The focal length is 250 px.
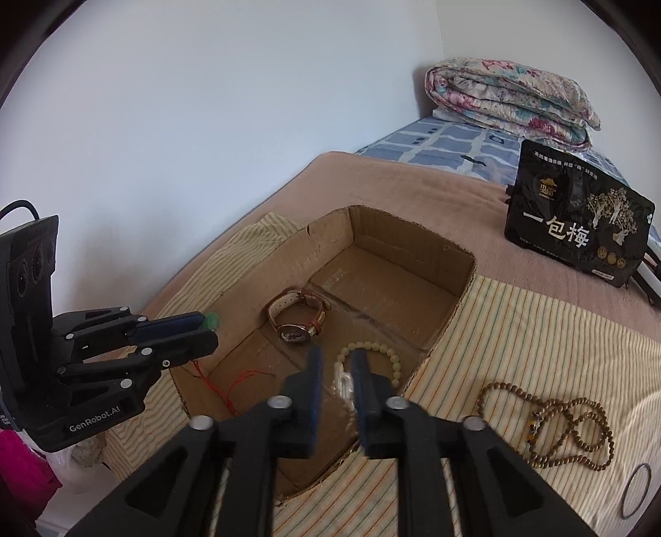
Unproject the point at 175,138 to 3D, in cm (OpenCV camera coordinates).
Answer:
(-24.7, -23.4, 29.3)

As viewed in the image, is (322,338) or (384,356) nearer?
(384,356)

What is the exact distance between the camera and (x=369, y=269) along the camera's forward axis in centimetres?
29.0

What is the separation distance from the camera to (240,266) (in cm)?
34.2

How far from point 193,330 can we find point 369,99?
764mm

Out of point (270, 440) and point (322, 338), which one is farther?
point (322, 338)

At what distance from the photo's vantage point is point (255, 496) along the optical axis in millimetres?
41

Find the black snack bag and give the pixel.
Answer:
(578, 239)

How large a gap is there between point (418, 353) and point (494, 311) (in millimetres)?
101

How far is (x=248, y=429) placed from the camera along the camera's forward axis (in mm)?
63

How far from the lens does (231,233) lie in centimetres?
41.3

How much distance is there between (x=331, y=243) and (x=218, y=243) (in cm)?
22.3

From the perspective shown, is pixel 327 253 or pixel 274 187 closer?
pixel 327 253

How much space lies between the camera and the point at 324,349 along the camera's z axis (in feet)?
0.771

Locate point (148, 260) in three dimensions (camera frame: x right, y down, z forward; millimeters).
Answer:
(-306, -44, 341)

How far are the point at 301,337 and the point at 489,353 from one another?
7.14 inches

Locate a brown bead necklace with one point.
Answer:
(570, 430)

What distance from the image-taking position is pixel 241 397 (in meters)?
0.214

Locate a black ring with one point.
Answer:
(636, 490)

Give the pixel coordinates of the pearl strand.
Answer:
[342,378]

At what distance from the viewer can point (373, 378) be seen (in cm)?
9.1
